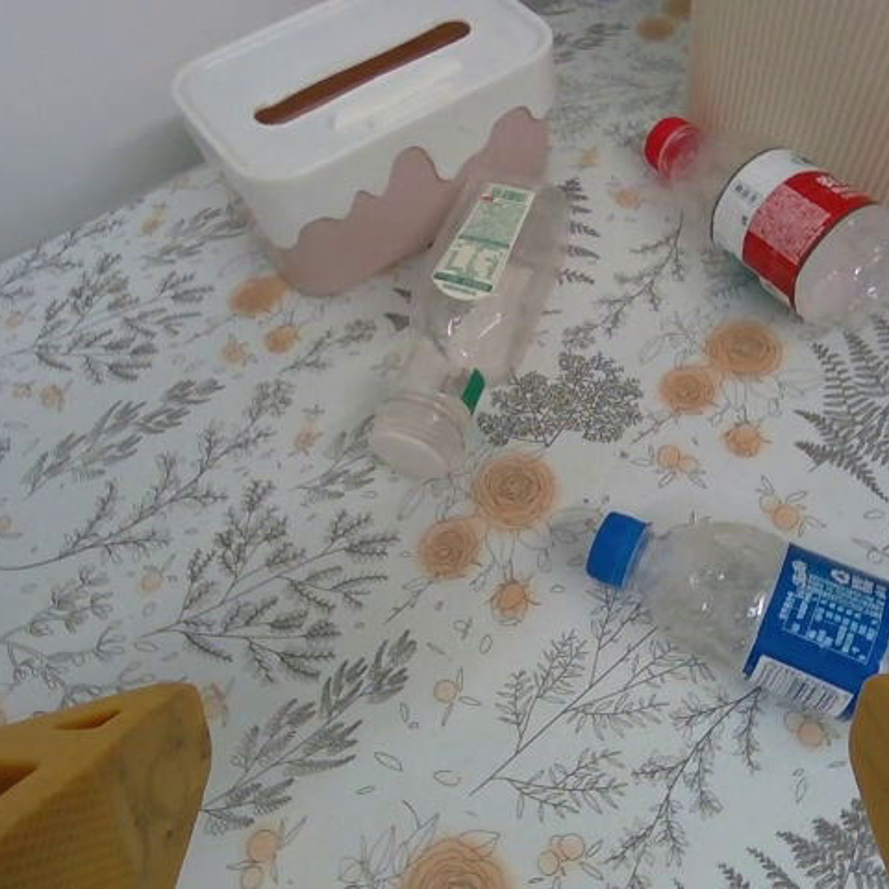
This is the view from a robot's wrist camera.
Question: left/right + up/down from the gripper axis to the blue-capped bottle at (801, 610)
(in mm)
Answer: Shift 100 mm to the right and 95 mm down.

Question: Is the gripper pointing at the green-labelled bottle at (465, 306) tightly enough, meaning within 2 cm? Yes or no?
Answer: no

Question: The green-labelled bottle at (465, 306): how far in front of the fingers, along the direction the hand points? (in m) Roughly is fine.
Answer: 0.27 m forward.

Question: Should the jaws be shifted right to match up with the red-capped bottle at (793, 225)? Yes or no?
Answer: yes

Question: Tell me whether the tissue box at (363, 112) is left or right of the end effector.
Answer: The tissue box at (363, 112)? left.

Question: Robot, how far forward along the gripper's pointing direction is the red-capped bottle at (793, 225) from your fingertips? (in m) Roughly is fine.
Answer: That'd be 0.29 m.

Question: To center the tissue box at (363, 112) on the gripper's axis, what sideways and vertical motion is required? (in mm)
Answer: The alignment correction needed for the tissue box at (363, 112) in the tool frame is 82 mm to the left and 67 mm up.

